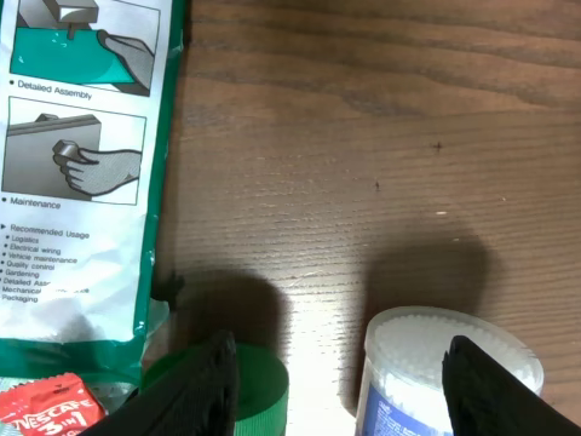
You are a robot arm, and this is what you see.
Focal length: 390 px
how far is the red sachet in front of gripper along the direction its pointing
39 mm
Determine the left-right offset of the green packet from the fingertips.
114 mm to the left
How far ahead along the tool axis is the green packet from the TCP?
100 mm
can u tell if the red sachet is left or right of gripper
Left
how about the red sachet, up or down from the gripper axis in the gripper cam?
Down
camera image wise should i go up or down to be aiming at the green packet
Up
